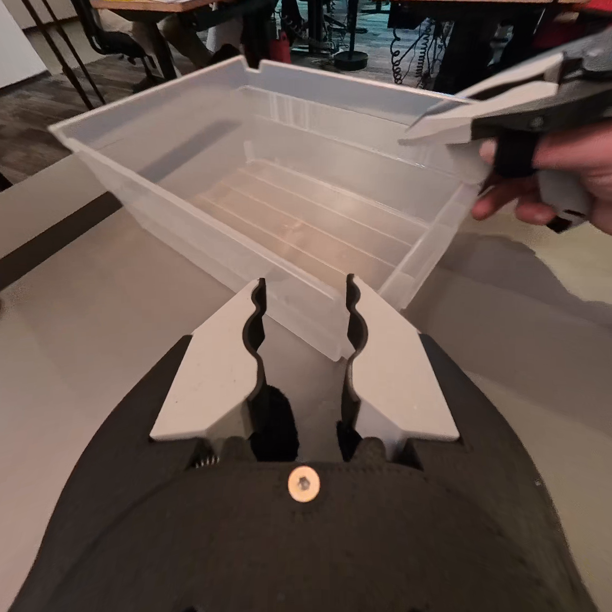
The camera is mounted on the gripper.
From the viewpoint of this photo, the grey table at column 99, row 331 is 9 inches away.
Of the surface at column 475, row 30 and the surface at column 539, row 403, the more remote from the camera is the surface at column 475, row 30.
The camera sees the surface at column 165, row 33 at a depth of 70 inches.
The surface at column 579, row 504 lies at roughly 6 inches from the camera.
